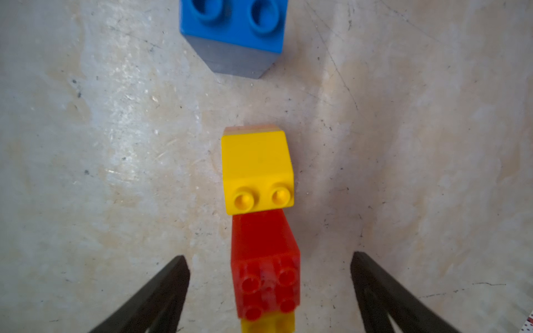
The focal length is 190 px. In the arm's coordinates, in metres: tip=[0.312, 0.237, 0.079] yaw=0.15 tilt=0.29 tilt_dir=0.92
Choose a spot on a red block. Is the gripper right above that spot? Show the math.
Red block: at (265, 251)
Where the gripper would land: (269, 269)
Gap right in the image ≈ -0.004 m
Gap up in the image ≈ 0.015 m
Image right, in the arm's axes = (cos(yaw), sin(yaw)) = (cos(0.15), sin(0.15)) = (0.989, 0.149)
Image up, in the arm's axes = (-sin(yaw), cos(yaw)) = (-0.149, 0.989)
Move = gap right × image right + gap up × image up = -0.004 × (0.989, 0.149) + 0.015 × (-0.149, 0.989) = (-0.006, 0.014) m
New position = tip + move = (0.312, 0.237) + (-0.006, 0.014) = (0.306, 0.251) m
Distance to move = √((-0.006)² + 0.014²) = 0.015 m
Lined up (within 0.02 m)? 0.015 < 0.02, so yes
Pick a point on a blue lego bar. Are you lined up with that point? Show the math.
Blue lego bar: at (234, 31)
Where the gripper would land: (269, 269)
Gap right in the image ≈ -0.014 m
Gap up in the image ≈ 0.096 m
Image right, in the arm's axes = (cos(yaw), sin(yaw)) = (cos(0.15), sin(0.15)) = (0.989, 0.149)
Image up, in the arm's axes = (-sin(yaw), cos(yaw)) = (-0.149, 0.989)
Move = gap right × image right + gap up × image up = -0.014 × (0.989, 0.149) + 0.096 × (-0.149, 0.989) = (-0.028, 0.093) m
New position = tip + move = (0.312, 0.237) + (-0.028, 0.093) = (0.284, 0.330) m
Distance to move = √((-0.028)² + 0.093²) = 0.097 m
Lined up (within 0.02 m)? 0.097 ≥ 0.02, so no
